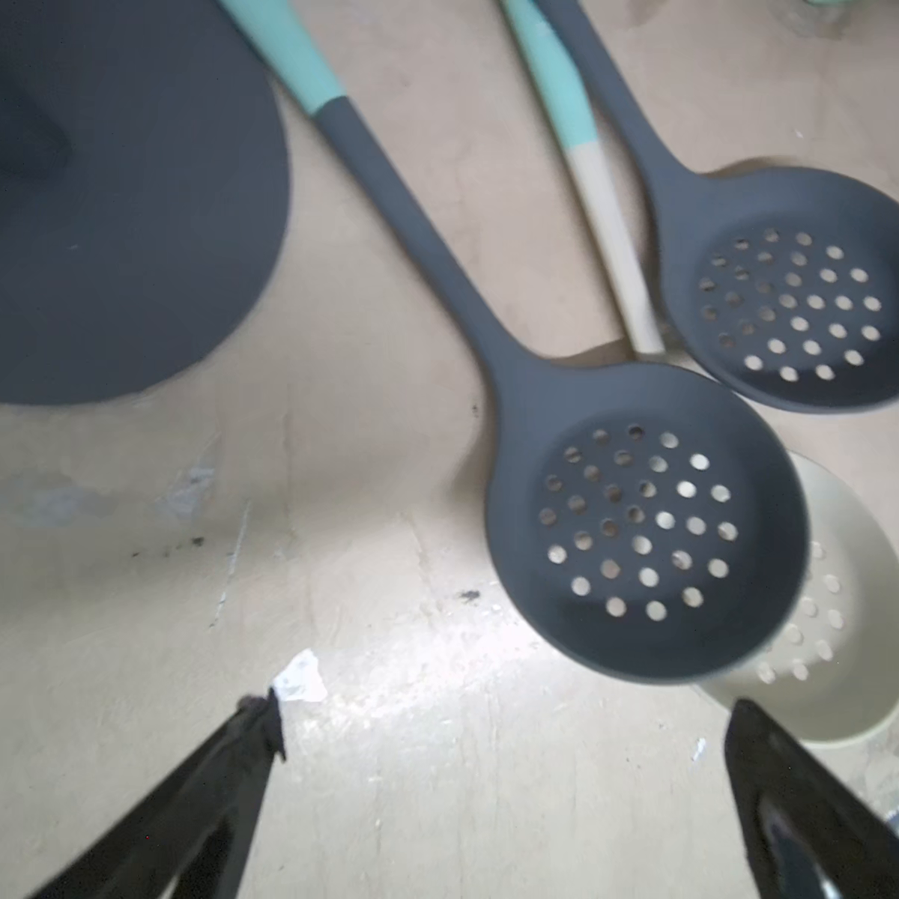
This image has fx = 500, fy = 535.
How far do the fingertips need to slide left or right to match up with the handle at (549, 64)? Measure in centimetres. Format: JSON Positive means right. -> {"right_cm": 1.7}
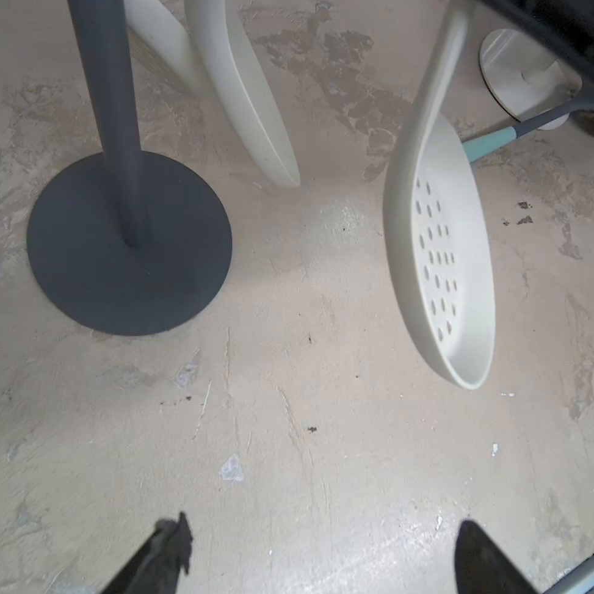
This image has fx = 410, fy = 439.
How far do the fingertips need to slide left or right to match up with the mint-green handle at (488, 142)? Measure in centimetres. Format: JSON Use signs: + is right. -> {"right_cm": 18.0}
